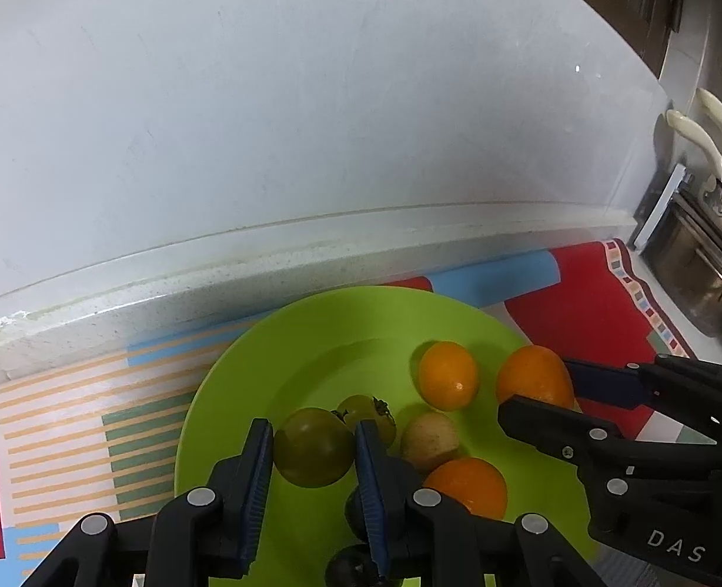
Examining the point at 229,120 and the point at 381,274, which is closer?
the point at 229,120

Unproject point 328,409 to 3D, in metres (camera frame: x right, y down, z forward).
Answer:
(-0.015, 0.056, 0.169)

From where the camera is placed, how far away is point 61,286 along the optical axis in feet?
0.437

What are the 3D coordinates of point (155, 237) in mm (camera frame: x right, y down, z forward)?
(-96, -29, 151)

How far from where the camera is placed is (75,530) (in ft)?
0.154

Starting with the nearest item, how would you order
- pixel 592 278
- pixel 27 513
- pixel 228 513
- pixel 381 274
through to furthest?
pixel 228 513
pixel 27 513
pixel 381 274
pixel 592 278

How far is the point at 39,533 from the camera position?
0.087 metres

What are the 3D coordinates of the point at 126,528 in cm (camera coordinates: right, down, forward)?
(-5.3, 5.3, 5.7)

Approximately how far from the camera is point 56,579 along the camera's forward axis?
3.3 centimetres

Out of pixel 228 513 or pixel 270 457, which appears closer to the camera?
pixel 228 513

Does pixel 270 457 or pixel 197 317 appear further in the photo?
pixel 197 317

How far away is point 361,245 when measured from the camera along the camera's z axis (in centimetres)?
20.9

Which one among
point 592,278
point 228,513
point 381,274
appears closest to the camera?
point 228,513

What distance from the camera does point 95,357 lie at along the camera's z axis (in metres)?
0.149

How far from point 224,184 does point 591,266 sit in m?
0.356

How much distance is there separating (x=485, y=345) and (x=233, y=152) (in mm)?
172

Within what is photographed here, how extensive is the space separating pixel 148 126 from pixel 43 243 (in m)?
0.073

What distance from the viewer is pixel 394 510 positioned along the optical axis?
0.070m

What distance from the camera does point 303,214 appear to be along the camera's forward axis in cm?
18.7

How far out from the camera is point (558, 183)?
11.09 inches

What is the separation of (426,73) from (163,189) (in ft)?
0.454

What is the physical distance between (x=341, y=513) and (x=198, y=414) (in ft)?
0.251
